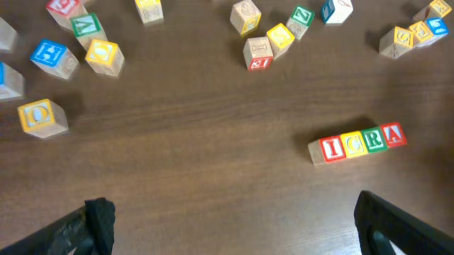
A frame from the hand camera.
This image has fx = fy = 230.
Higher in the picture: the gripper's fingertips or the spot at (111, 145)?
In the picture, the spot at (111, 145) appears higher than the gripper's fingertips.
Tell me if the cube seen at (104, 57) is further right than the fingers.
no
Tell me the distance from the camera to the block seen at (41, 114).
It's 24.5 cm away.
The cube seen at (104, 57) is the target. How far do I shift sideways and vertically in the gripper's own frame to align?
Go 14.6 cm to the left and 2.7 cm up.
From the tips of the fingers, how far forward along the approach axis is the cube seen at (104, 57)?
21.1 cm more.
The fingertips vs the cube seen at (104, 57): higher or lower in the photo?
The fingertips are lower in the photo.
